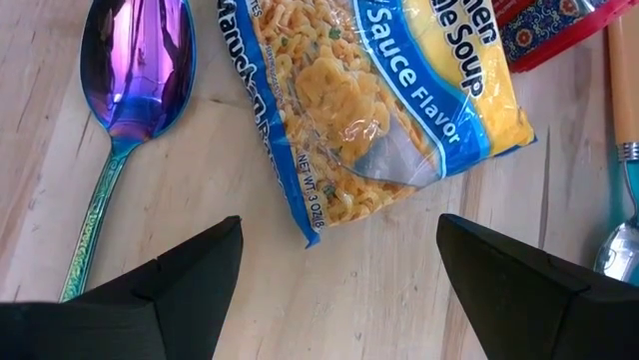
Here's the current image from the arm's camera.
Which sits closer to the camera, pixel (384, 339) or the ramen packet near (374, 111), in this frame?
ramen packet near (374, 111)
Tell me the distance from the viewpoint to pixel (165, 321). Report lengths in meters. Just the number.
0.061
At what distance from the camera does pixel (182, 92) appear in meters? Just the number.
0.126
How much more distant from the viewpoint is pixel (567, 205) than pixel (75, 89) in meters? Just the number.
0.029
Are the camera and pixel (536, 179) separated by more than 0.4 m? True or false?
false
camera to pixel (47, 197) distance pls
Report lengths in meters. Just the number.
0.126
